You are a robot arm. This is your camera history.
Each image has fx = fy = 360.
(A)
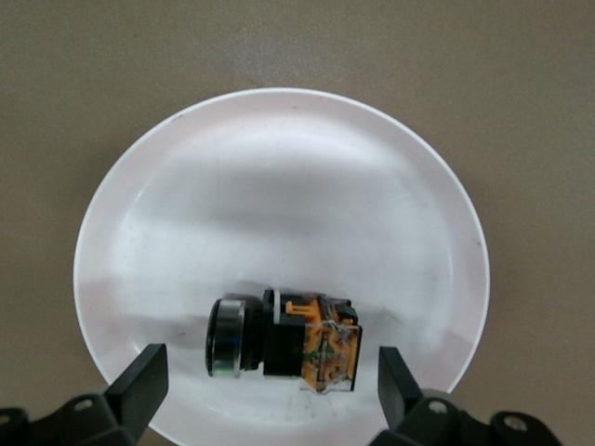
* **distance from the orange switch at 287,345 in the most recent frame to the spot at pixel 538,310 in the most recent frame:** 5.2 inches
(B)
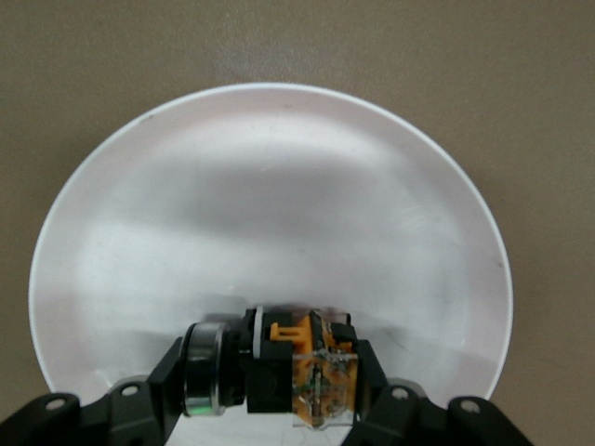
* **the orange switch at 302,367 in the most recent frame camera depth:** 5.1 inches
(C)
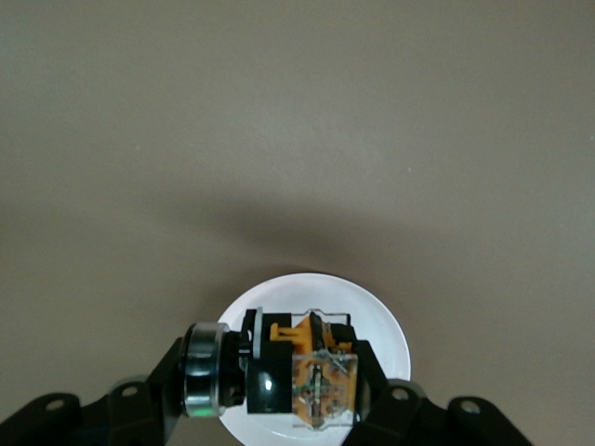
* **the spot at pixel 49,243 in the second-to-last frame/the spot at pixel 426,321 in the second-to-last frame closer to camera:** The spot at pixel 49,243 in the second-to-last frame
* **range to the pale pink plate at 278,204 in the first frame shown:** 6.6 inches
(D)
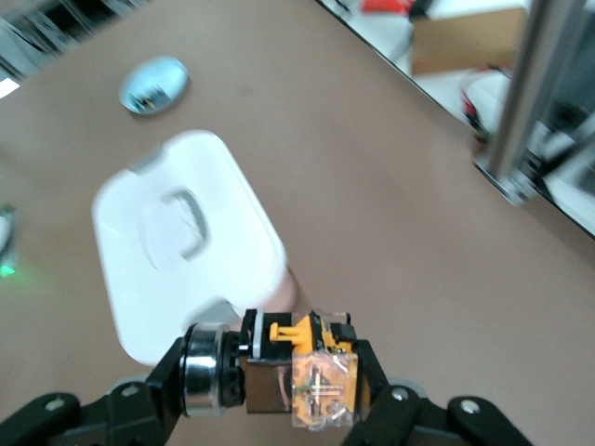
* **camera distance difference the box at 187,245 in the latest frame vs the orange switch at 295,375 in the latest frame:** 14.2 inches
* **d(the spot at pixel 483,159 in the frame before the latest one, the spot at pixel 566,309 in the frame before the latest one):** 6.4 inches
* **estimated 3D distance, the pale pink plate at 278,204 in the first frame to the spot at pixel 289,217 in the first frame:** 0.3 inches
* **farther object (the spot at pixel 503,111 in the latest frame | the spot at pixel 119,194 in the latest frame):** The spot at pixel 119,194 in the latest frame
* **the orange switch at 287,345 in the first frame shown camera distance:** 6.0 inches
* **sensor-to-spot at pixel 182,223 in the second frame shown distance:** 5.8 inches
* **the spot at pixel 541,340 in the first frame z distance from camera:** 7.4 inches
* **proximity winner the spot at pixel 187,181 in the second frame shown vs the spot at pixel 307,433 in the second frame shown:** The spot at pixel 187,181 in the second frame shown
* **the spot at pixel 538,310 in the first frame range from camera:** 7.2 inches
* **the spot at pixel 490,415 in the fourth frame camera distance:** 4.0 inches
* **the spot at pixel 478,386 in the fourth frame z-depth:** 17.7 inches
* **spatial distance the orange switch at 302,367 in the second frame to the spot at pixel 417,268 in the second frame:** 2.5 inches
